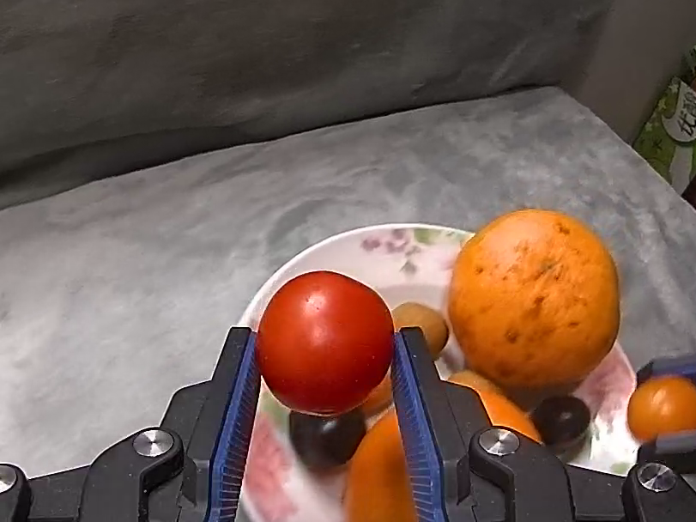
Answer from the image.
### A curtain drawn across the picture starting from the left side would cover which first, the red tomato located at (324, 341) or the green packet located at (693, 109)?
the red tomato

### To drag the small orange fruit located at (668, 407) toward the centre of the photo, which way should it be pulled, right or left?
left

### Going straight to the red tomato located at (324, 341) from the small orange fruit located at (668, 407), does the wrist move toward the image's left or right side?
left

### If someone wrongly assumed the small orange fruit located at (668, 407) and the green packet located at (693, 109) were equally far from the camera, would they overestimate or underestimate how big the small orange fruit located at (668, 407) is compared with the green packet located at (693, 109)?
overestimate

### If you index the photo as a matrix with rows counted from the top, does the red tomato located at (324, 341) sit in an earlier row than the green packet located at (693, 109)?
no

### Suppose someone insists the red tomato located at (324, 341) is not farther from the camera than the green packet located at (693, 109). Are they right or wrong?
right

